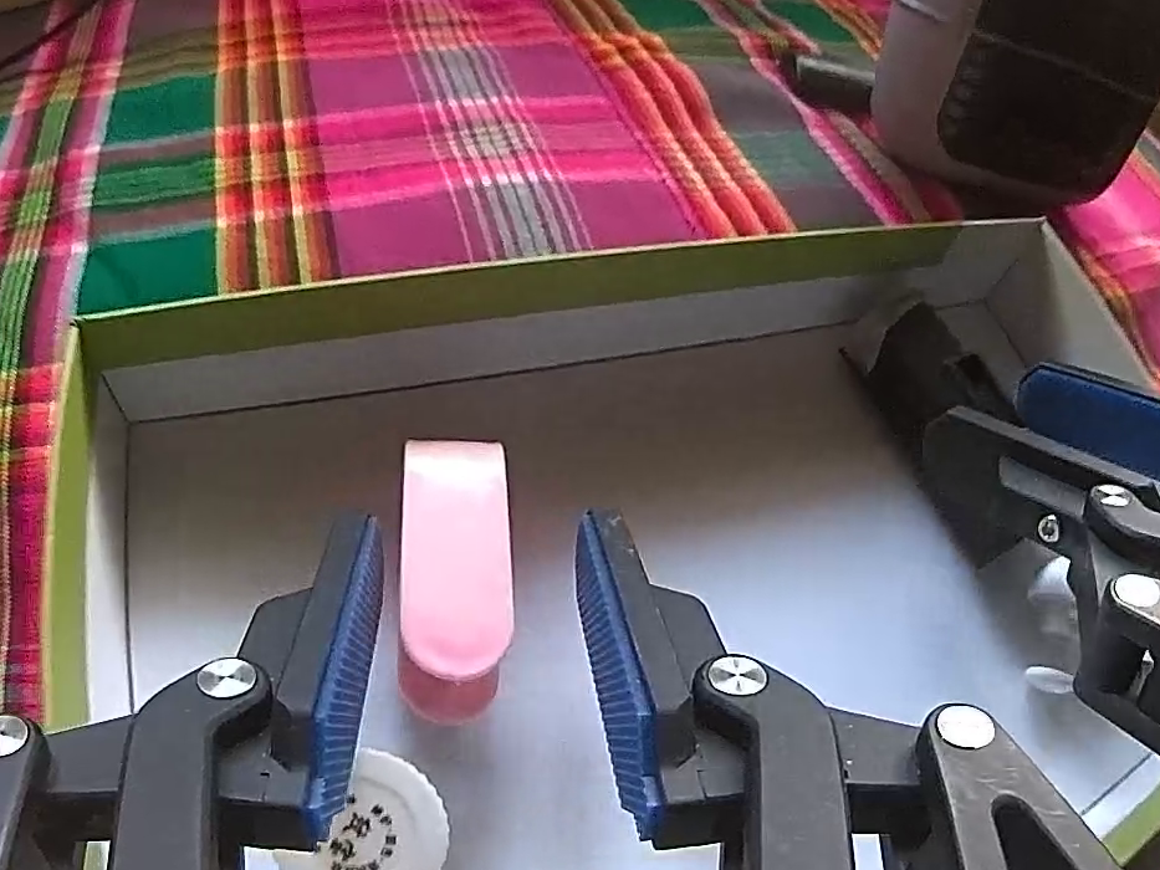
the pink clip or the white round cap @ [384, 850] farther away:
the pink clip
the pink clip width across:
0.017 m
